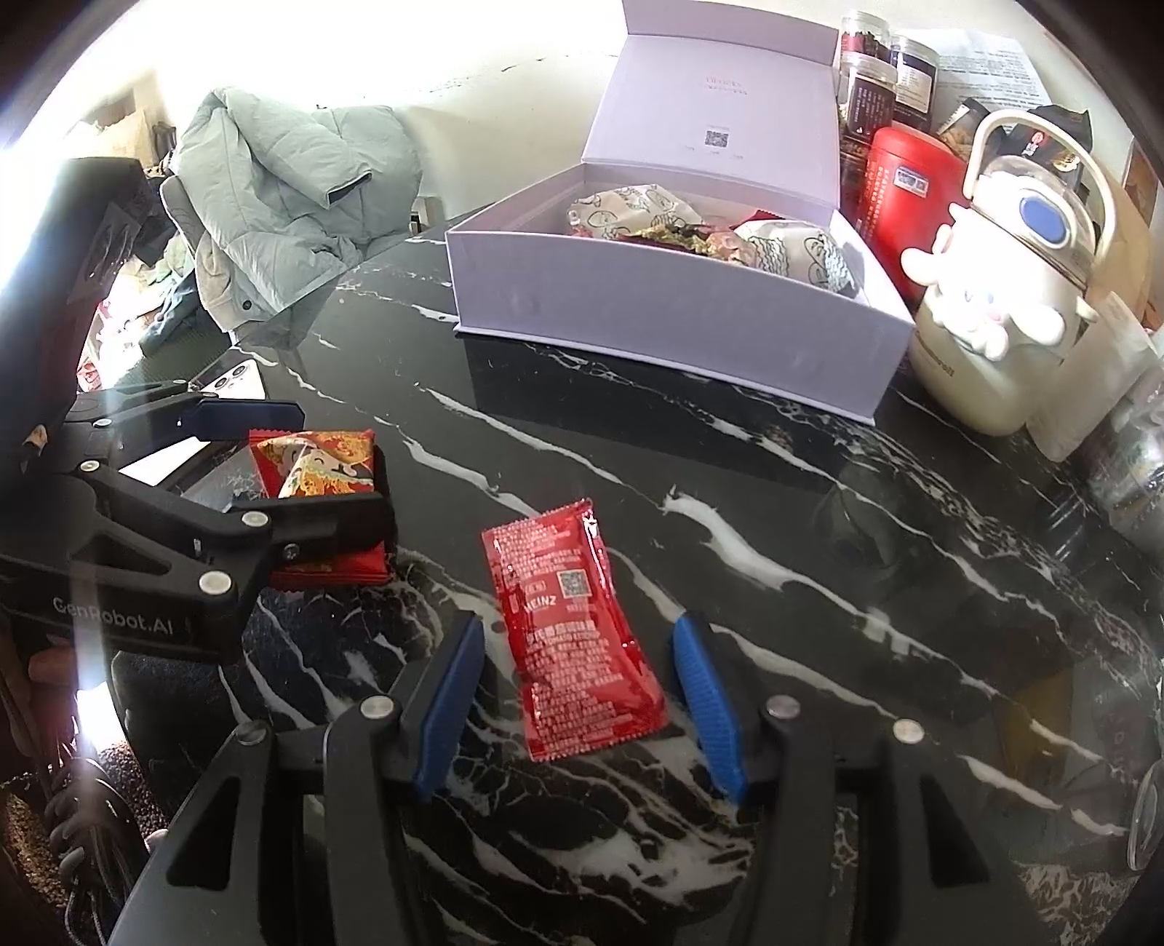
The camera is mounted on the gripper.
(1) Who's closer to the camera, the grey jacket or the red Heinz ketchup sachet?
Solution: the red Heinz ketchup sachet
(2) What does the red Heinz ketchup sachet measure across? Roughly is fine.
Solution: 34 millimeters
